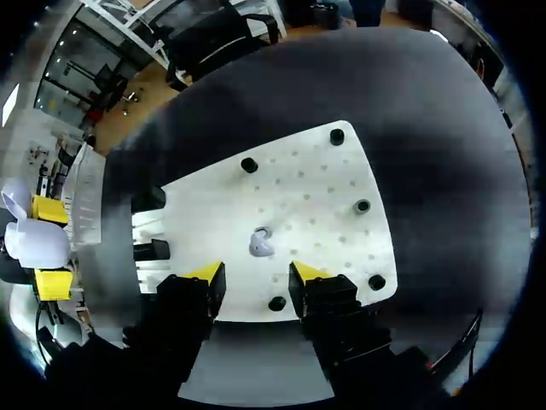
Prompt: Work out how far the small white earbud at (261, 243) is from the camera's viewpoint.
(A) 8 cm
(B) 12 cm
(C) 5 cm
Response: (B)

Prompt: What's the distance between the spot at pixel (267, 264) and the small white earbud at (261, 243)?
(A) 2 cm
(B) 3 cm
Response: (B)

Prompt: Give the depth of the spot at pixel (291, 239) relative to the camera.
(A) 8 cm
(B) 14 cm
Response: (B)

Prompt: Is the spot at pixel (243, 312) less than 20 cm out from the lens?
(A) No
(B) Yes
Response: (B)

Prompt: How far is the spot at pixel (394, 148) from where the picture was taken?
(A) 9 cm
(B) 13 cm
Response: (B)

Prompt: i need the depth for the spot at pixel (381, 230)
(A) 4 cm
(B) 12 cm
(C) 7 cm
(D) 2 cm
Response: (B)

